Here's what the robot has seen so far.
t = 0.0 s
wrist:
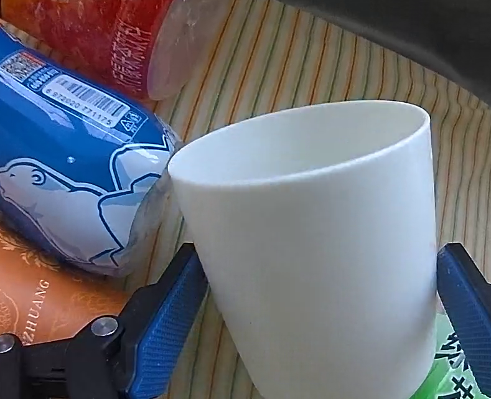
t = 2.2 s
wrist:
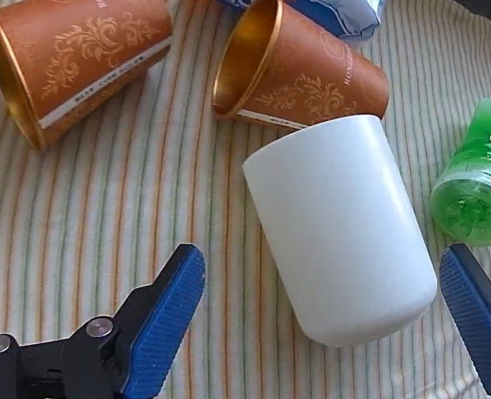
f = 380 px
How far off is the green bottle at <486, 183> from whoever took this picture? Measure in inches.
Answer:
8
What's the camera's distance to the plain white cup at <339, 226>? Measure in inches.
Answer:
6
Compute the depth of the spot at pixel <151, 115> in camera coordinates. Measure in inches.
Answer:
8
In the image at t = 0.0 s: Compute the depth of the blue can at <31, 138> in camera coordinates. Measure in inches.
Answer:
4
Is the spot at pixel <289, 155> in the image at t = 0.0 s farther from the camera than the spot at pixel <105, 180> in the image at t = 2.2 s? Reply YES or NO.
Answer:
NO
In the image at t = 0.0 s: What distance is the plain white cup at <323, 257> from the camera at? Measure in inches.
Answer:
3
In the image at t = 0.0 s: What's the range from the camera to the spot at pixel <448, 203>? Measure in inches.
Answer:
8
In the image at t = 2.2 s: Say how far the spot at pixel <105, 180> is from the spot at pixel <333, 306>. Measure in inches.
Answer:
5
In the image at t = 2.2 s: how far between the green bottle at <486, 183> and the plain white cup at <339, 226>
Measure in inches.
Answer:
5
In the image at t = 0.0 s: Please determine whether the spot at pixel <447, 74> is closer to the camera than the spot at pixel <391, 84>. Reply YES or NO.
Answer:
NO
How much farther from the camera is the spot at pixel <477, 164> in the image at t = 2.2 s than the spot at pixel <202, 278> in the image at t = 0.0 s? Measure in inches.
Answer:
3
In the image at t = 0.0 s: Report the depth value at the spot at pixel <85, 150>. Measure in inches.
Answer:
4
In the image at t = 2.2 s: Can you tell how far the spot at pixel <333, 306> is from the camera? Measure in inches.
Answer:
6
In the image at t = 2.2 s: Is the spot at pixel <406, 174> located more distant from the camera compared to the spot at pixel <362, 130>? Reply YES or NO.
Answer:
YES
